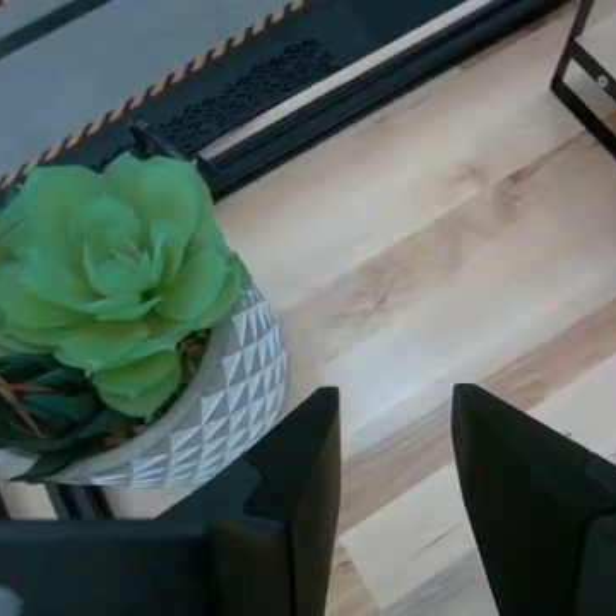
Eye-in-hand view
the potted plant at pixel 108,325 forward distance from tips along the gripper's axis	8.4 centimeters
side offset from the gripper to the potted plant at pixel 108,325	9.3 centimeters left
